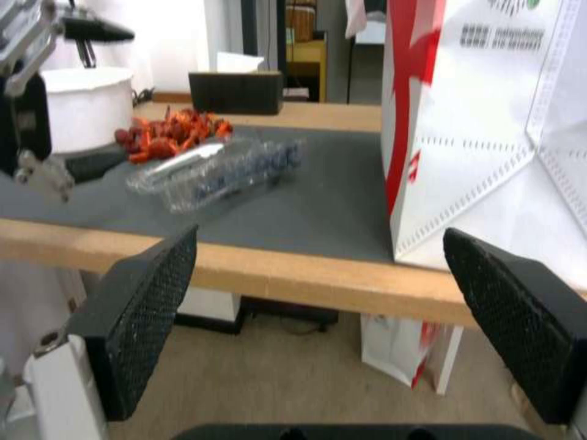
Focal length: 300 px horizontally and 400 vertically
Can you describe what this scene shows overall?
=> A gripper with two dark fingers faces a wood-edged table with a dark grey top. On the table are a tall white and red package, a clear plastic item, a pile of small red-orange things, a white round container and a black box. Below the table, the floor is brownish and another white and red item stands there.
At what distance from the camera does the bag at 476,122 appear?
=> 24.6 cm
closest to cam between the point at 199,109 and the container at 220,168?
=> the container at 220,168
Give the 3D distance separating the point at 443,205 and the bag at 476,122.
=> 6.0 cm
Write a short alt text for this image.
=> A robot gripper's view of a grey-topped table holding assorted items, with part of the floor visible underneath.
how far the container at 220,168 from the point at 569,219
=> 36.8 cm
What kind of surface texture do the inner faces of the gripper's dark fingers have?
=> They have a fine, bumpy, grid-like texture.
